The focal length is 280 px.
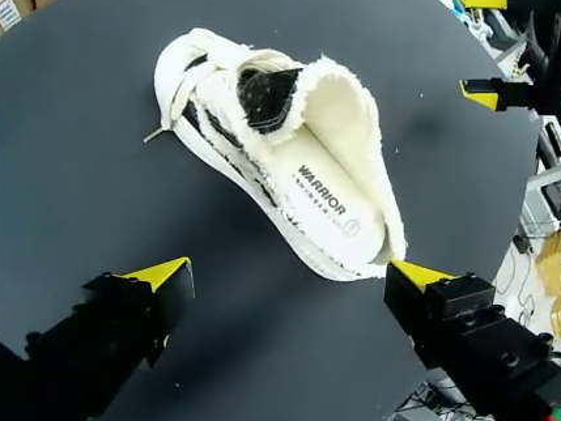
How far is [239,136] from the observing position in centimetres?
13.6

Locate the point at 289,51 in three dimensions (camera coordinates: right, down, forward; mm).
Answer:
(9, -174, 269)

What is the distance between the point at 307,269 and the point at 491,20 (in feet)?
4.600

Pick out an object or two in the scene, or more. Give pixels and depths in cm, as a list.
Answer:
- shoe [288, 152]: 23.1 cm

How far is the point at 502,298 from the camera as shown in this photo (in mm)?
1243

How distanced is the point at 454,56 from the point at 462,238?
31.3 centimetres

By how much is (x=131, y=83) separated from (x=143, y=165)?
9.0 centimetres

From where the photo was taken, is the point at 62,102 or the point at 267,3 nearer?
the point at 62,102

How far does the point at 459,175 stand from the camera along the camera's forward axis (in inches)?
11.52

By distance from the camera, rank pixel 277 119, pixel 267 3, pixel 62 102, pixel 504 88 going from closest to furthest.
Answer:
pixel 277 119
pixel 504 88
pixel 62 102
pixel 267 3

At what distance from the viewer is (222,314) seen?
0.689 ft

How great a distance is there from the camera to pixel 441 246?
0.876ft

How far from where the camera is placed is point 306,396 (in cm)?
21.0

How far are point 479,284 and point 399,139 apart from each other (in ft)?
0.794

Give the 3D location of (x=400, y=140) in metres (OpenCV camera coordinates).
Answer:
(0.134, -0.074, 0.279)

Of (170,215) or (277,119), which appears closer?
(277,119)

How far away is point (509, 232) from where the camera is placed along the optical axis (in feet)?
0.991

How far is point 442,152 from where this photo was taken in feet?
0.959
